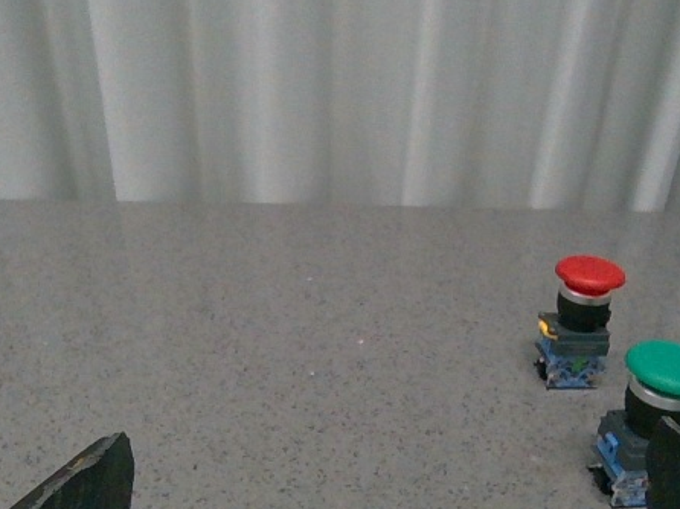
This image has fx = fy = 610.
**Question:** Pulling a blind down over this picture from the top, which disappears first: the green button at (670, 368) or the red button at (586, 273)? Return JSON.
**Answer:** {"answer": "the red button"}

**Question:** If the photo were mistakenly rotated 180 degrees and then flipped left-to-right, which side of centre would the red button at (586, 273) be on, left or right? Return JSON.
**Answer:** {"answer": "right"}

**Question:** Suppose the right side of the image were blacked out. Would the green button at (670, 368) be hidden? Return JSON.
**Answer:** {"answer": "yes"}

